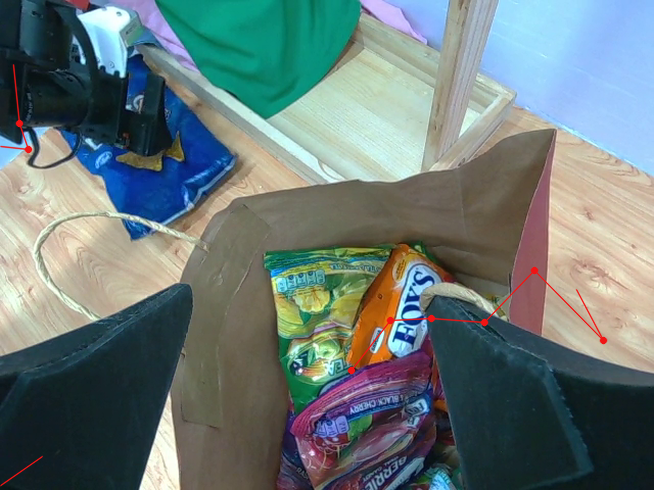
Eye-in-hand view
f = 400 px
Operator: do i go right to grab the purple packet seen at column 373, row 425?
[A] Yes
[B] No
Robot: A
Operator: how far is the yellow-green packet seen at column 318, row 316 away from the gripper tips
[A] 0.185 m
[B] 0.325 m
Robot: A
